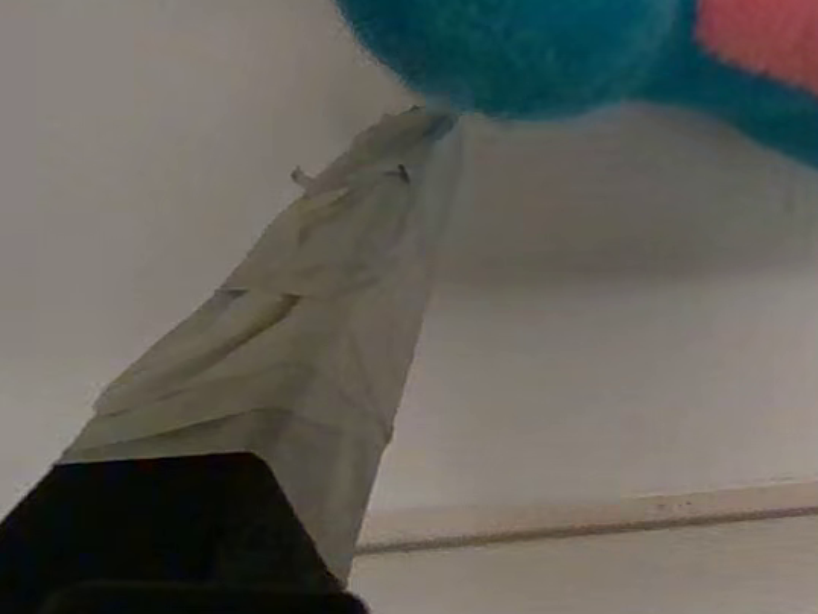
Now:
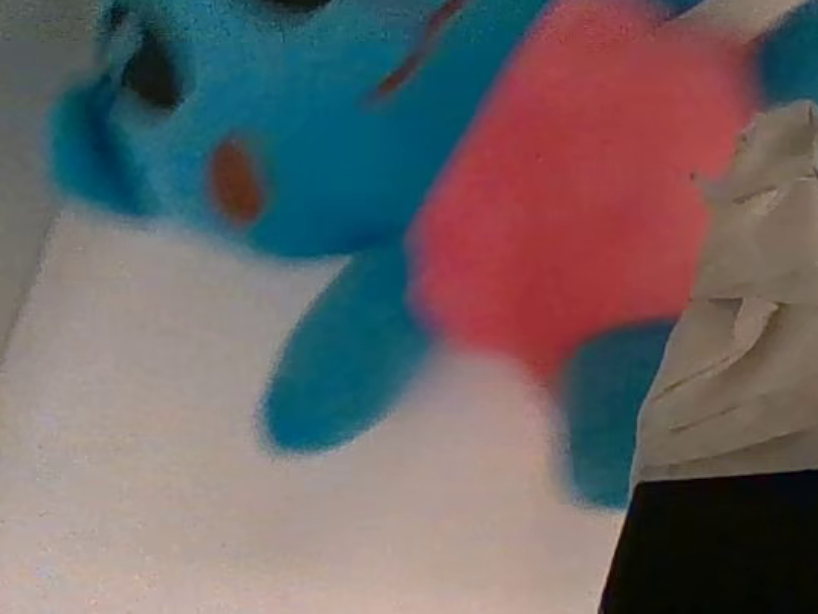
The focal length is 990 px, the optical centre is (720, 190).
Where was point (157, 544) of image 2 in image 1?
[63, 92]
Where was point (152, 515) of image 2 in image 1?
[42, 53]
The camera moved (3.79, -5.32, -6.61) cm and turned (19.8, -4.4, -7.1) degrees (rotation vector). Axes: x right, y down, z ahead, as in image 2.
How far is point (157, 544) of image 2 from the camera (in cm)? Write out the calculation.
In image 1: (63, 92)
Lens distortion: too large to triangulate
Depth by eye ≈ 21.7 cm
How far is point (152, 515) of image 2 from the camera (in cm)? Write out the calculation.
In image 1: (42, 53)
Lens distortion: too large to triangulate
Depth by eye ≈ 21.9 cm
